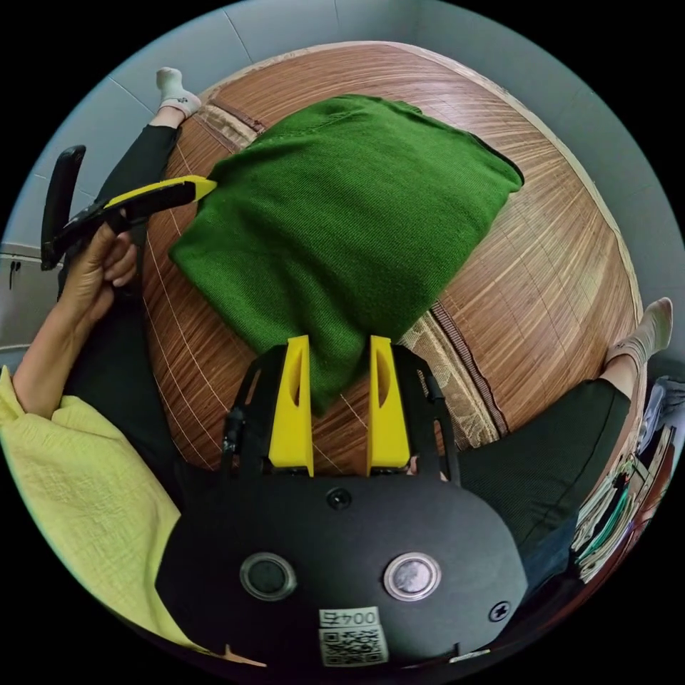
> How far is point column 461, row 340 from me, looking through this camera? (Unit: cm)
17.9 centimeters.
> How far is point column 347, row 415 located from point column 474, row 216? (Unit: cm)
22.1 centimeters.
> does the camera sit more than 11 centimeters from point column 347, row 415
Yes.
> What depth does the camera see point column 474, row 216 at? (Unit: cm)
12.6 centimeters.
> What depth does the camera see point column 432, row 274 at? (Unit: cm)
13.8 centimeters.
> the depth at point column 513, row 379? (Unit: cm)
17.7 centimeters.
